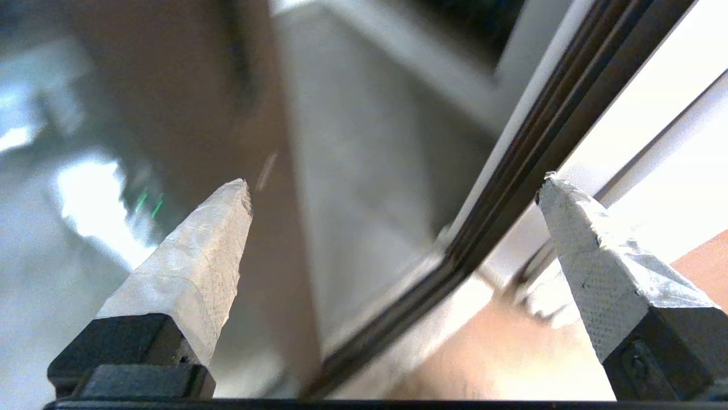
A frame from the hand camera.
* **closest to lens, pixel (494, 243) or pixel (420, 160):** pixel (494, 243)
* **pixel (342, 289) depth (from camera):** 129 cm
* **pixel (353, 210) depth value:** 146 cm
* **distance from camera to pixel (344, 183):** 152 cm
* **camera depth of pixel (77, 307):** 121 cm
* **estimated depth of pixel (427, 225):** 145 cm
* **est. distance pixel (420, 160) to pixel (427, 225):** 32 cm
